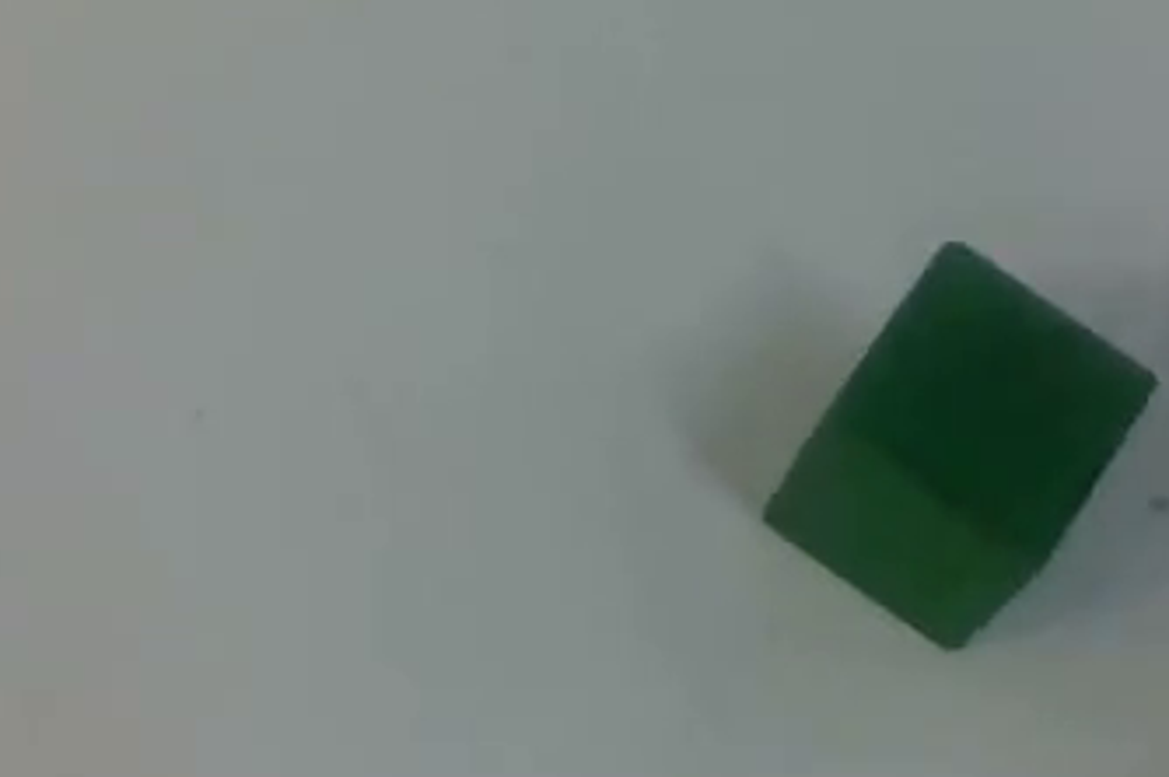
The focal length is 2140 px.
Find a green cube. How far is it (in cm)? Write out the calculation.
Position in the image: (988, 407)
Edges: (865, 590), (1057, 310)
Apparent size = sqrt((1057 - 865)^2 + (590 - 310)^2) = 340 px
True size: about 6.5 cm
Distance = focal length * true size / apparent size = 2140 * 6.5 / 340 = 40.9 cm
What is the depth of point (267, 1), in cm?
46.1
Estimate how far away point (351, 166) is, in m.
0.45
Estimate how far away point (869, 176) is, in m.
0.47
